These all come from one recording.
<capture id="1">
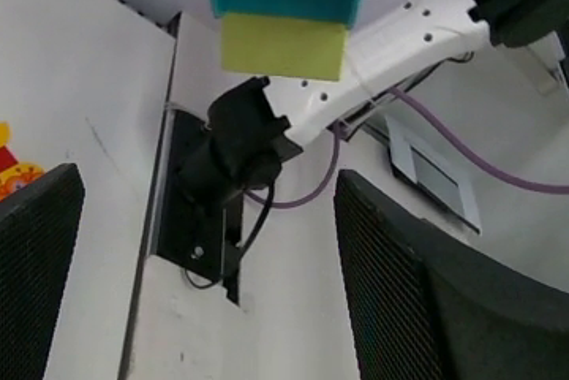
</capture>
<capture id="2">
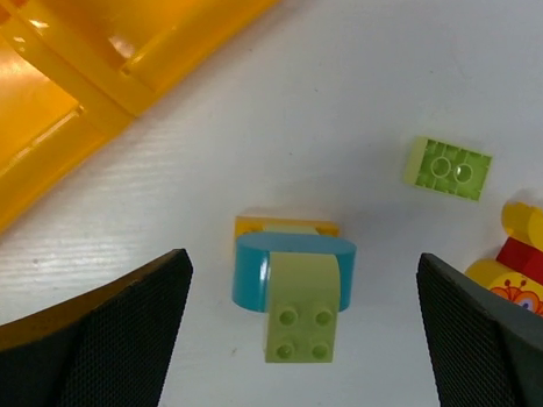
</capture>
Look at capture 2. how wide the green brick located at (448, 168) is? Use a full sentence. Measured across, the green brick located at (448, 168) comes to 3.0 cm.
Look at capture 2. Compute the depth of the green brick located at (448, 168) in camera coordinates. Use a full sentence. The distance between the lens and the green brick located at (448, 168) is 28.5 cm.
